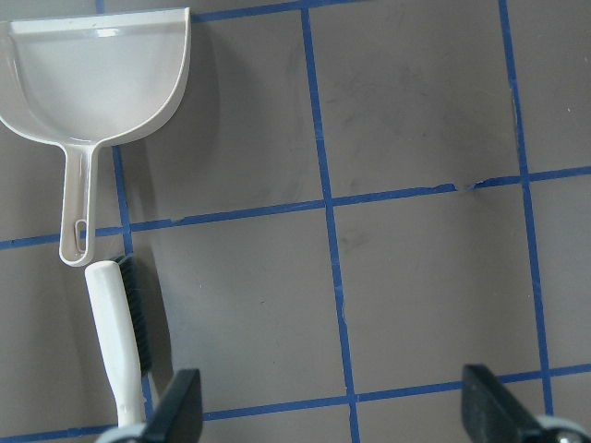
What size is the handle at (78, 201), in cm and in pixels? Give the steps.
Actual span ≈ 12.9 cm
Edges: (76, 266), (80, 146)
Apparent span = sqrt((80 - 76)^2 + (266 - 146)^2) = 120 px
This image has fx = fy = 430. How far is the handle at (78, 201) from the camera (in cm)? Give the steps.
Depth = focal length * actual span / apparent span = 430 * 12.9 / 120 = 46.2 cm
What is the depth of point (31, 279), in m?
0.52
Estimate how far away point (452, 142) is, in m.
0.51
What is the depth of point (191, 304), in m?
0.52
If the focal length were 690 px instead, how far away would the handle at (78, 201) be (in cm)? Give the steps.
Depth = focal length * actual span / apparent span = 690 * 12.9 / 120 = 74.2 cm
